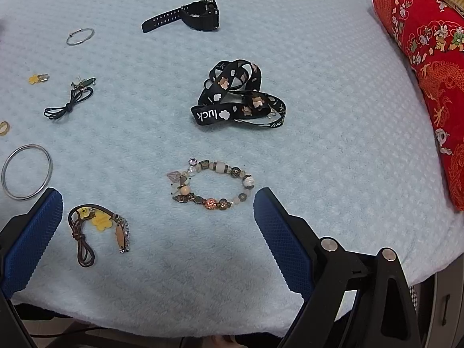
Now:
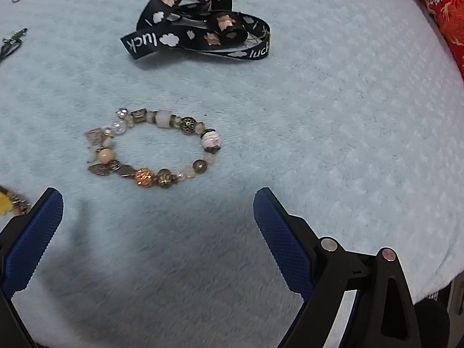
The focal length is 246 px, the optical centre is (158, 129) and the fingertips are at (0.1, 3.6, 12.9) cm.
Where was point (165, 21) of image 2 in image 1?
[221, 99]
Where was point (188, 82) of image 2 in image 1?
[232, 142]
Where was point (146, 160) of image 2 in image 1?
[210, 193]
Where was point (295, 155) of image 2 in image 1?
[296, 191]
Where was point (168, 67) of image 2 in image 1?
[219, 131]
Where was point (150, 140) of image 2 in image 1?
[212, 181]
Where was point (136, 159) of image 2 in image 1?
[203, 192]
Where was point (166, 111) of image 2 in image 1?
[221, 162]
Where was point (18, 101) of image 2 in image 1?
[103, 144]
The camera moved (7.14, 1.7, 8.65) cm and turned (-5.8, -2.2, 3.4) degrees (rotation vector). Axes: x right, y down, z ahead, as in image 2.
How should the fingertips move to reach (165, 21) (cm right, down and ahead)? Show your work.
Same point in image 1: (221, 99)
Lens distortion: small
Without the rotation = (221, 99) rotated by (5.8, 2.2, -3.4) degrees = (230, 69)
Shift in x = 230 - 165 = 65 px
Pixels from centre = 230 - 158 = 72 px
Depth = (focal length × move right - pixels from centre × move ahead) / shift = (246 × 7.14 - 72 × 8.65) / 65 = (1756.44 - 622.8) / 65 = 1133.64 / 65 = 17.4 cm
Right of the camera ≈ 0.6 cm
Down from the camera ≈ -8.3 cm
From the fingertips = (right, down, depth) - fingertips = (0.6, -8.3, 17.4) - (0.1, 3.6, 12.9) = (0.5, -11.9, 4.5) cm
Would the fingertips close on that exact spot? no
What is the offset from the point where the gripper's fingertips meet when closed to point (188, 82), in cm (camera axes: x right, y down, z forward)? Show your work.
Same point in image 1: (232, 142)
Lens distortion: too large to triangulate
Depth ≈ 17.3 cm
Right of the camera = (x - centre x) × depth / focal length = (188 - 158) × 17.3 / 246 = 2.1 cm
Down from the camera = (y - centre y) × depth / focal length = (82 - 129) × 17.3 / 246 = -3.3 cm
From the fingertips = (right, down, depth) - fingertips = (2.1, -3.3, 17.3) - (0.1, 3.6, 12.9) = (2.0, -6.9, 4.4) cm
Would the fingertips close on that exact spot? no
